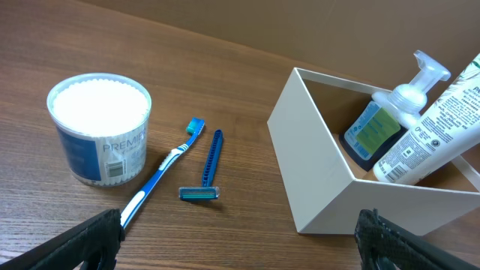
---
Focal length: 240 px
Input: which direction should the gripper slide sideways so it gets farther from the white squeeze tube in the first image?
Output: Left
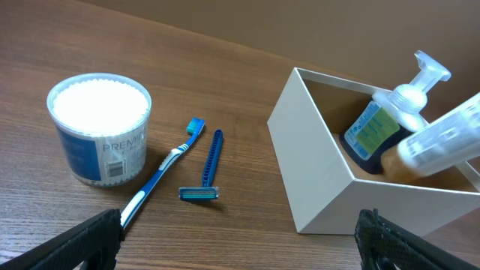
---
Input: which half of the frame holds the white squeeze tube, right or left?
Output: Right
